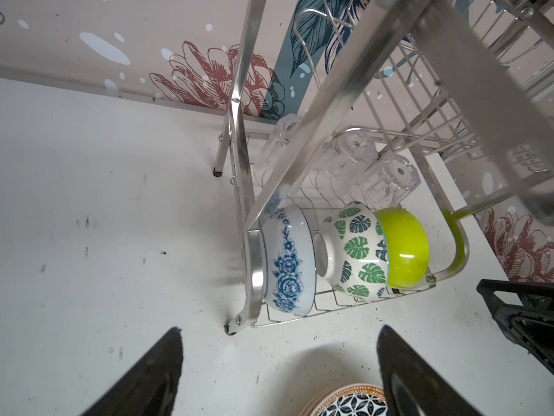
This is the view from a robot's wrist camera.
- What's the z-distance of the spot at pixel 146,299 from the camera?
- 28.8 cm.
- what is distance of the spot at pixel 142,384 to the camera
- 7.0 cm.
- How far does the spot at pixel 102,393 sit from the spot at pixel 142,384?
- 25.2 cm.
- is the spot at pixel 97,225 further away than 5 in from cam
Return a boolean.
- True
